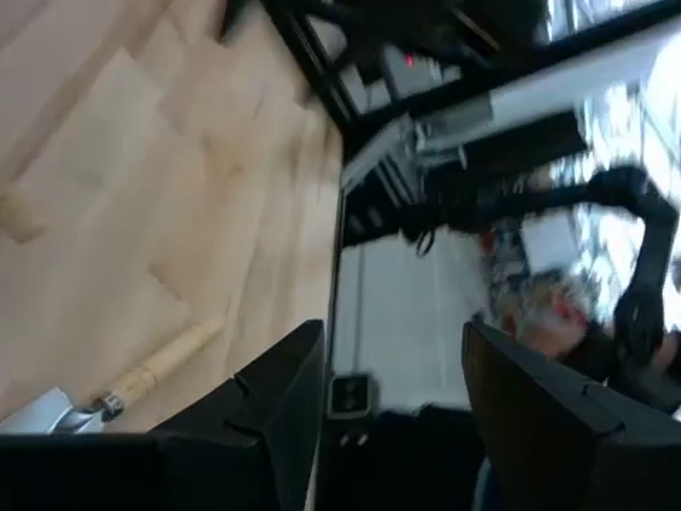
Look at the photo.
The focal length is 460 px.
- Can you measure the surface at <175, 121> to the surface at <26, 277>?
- Estimated: 18.8 cm.
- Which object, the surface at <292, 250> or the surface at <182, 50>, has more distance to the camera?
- Farther: the surface at <292, 250>
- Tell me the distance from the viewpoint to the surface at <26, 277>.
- 25.1 cm from the camera.
